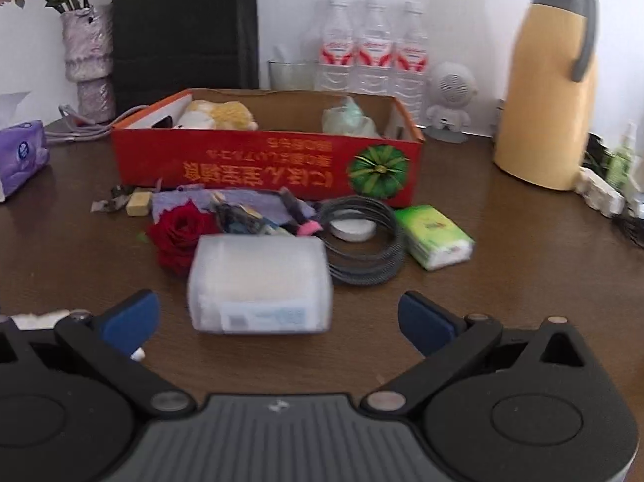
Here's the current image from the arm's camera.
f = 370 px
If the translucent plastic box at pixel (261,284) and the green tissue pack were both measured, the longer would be the translucent plastic box.
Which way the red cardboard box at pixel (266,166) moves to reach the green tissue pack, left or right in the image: right.
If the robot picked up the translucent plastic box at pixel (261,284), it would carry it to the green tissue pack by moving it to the right in the frame.
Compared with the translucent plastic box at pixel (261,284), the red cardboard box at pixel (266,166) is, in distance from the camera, farther.
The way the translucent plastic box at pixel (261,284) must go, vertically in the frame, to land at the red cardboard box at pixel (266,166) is up.
